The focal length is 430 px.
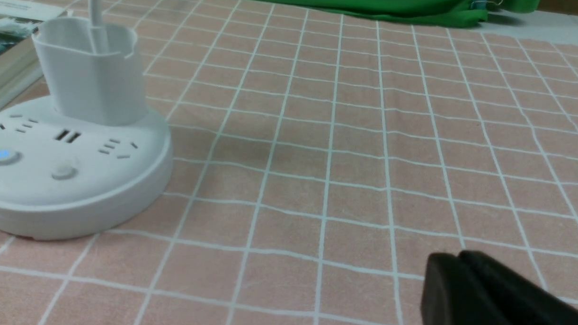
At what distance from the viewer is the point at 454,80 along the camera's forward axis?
47.7 centimetres

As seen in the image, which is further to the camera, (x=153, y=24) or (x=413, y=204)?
(x=153, y=24)

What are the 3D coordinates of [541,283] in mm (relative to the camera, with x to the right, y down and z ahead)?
(163, 79, 274)

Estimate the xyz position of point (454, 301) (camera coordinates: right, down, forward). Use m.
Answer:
(0.034, 0.029, 0.088)

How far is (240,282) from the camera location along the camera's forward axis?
0.845 ft

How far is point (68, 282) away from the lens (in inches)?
9.78

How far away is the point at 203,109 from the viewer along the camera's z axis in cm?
39.4

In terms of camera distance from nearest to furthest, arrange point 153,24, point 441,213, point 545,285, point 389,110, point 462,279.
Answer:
point 462,279 → point 545,285 → point 441,213 → point 389,110 → point 153,24

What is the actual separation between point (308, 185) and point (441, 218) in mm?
101

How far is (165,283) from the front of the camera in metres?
0.253

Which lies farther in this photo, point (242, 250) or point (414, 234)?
point (414, 234)

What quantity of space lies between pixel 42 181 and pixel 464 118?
1.179 ft

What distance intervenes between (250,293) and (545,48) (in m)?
0.542

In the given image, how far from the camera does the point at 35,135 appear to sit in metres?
0.299

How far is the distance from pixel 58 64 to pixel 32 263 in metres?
0.129

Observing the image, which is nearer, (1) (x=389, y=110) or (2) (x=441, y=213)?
(2) (x=441, y=213)

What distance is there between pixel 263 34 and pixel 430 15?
9.66 inches

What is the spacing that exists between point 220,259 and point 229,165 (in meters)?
0.089

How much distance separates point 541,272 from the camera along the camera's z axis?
281 mm

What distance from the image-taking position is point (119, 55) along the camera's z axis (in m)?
0.283

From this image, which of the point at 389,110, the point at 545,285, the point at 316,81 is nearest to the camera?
the point at 545,285

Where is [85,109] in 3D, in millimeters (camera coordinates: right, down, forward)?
(-143, -38, 308)

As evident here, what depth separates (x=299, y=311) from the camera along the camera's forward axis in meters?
0.245
